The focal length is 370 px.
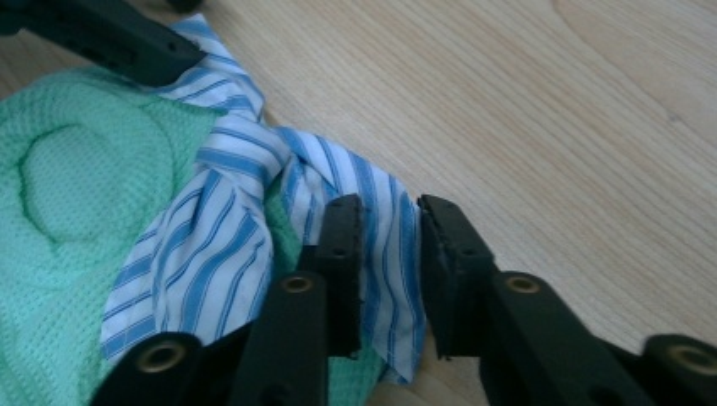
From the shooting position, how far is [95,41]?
0.350 feet

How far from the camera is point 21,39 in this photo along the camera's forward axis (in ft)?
0.481

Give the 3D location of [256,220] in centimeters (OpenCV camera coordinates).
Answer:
(-2.3, 0.4, 8.4)

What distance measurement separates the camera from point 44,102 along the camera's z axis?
0.350ft

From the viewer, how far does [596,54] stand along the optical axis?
12.4cm

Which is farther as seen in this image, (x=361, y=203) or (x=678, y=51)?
(x=678, y=51)

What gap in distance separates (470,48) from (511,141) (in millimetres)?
37

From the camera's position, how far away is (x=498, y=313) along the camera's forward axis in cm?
6.2

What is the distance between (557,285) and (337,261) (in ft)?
0.240

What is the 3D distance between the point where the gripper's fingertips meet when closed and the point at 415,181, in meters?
0.017

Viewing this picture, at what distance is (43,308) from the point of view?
9.4 centimetres

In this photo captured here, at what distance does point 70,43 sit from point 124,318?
0.081 m

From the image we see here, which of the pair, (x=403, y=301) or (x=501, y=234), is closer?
(x=403, y=301)

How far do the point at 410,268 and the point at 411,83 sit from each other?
6.8 cm

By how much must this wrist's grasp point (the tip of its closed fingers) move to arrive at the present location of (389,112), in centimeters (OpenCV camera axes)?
(0.2, -3.7, 1.2)

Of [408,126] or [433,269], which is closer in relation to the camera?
[433,269]

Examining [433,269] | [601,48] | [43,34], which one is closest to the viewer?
[433,269]

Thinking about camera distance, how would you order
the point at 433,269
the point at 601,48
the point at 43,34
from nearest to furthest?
the point at 433,269, the point at 43,34, the point at 601,48

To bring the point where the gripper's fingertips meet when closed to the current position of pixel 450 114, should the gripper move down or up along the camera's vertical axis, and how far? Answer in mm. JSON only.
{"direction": "up", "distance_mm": 36}

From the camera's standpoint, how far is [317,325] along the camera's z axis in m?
0.055

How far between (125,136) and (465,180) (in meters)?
0.102

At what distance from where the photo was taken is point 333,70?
0.429ft

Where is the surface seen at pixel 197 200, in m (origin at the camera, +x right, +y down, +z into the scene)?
(-0.039, -0.001, 0.088)

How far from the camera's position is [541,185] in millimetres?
114

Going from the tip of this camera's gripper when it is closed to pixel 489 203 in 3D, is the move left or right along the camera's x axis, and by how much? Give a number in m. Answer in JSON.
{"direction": "right", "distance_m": 0.032}

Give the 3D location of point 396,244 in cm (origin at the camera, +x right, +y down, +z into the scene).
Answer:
(1.0, 1.0, 9.1)

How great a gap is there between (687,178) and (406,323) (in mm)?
98
